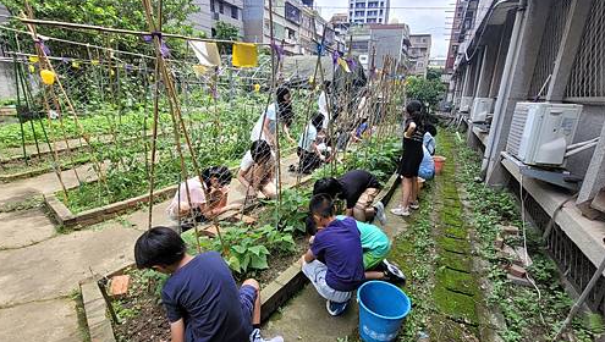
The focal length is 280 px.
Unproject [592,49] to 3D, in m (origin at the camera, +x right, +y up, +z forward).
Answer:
(3.91, 1.63, 3.68)

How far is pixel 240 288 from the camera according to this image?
259cm

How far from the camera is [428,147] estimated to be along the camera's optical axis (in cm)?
618

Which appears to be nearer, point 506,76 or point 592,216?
point 592,216

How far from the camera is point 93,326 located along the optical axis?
238 centimetres

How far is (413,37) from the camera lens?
74.6 metres

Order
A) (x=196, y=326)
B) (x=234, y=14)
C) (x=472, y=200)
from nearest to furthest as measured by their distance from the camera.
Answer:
(x=196, y=326)
(x=472, y=200)
(x=234, y=14)

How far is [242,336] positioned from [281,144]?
21.8 feet

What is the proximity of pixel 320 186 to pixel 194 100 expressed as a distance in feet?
17.9

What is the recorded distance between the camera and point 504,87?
5788 mm

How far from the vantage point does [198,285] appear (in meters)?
1.91

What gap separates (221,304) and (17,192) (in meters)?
5.65

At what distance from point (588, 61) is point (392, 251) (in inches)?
147

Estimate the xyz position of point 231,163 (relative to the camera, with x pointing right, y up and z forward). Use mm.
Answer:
(-1640, 181, 6713)

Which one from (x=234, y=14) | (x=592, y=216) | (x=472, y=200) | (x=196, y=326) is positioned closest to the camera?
(x=196, y=326)

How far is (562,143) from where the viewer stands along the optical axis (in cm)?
329

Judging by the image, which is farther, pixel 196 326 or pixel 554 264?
pixel 554 264

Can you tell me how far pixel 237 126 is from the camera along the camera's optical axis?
7.54m

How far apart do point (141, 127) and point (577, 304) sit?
7013 millimetres

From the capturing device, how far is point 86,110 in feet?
21.2

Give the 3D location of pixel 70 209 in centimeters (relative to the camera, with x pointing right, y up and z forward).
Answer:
(-344, -58, 435)

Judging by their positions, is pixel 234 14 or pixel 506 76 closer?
pixel 506 76

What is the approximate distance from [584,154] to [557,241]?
1.15m
